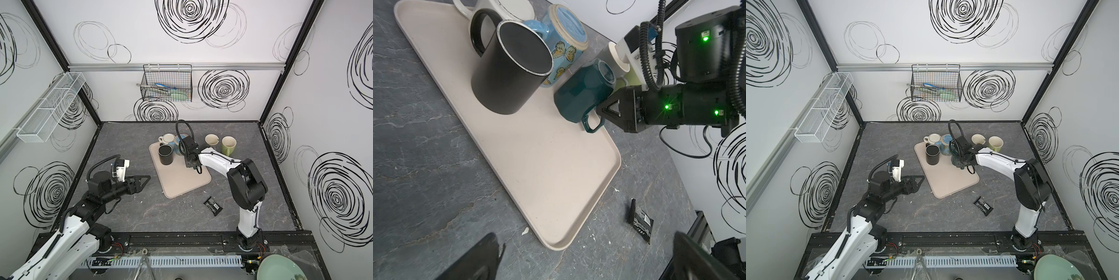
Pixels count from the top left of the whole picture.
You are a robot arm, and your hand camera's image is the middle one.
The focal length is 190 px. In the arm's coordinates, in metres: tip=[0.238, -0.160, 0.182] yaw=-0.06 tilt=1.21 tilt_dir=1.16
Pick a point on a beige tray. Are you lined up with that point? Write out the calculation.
Beige tray: at (538, 167)
Going straight down, the gripper lands at: (474, 260)
Offset right in the image ≈ 0.058 m
Offset up in the image ≈ 0.119 m
Image right, in the arm's axes = (cos(yaw), sin(yaw)) = (cos(-0.06), sin(-0.06)) = (0.998, -0.060)
Image up, in the arm's axes = (-sin(yaw), cos(yaw)) = (0.060, 0.998)
Move = offset right × image right + offset up × image up = 0.058 × (0.998, -0.060) + 0.119 × (0.060, 0.998) = (0.065, 0.115) m
New position = tip + move = (0.238, -0.160) + (0.065, 0.115) = (0.303, -0.045) m
Length of the move = √(0.065² + 0.115²) = 0.132 m
Lined up (within 0.02 m)? 0.132 ≥ 0.02, so no
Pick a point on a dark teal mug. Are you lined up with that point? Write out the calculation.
Dark teal mug: at (583, 91)
Going straight down, the gripper lands at: (474, 260)
Offset right in the image ≈ 0.089 m
Offset up in the image ≈ 0.245 m
Image right, in the arm's axes = (cos(yaw), sin(yaw)) = (cos(-0.06), sin(-0.06)) = (0.998, -0.060)
Image up, in the arm's axes = (-sin(yaw), cos(yaw)) = (0.060, 0.998)
Move = offset right × image right + offset up × image up = 0.089 × (0.998, -0.060) + 0.245 × (0.060, 0.998) = (0.104, 0.239) m
New position = tip + move = (0.238, -0.160) + (0.104, 0.239) = (0.342, 0.079) m
Length of the move = √(0.104² + 0.239²) = 0.261 m
Lined up (within 0.02 m)? 0.261 ≥ 0.02, so no
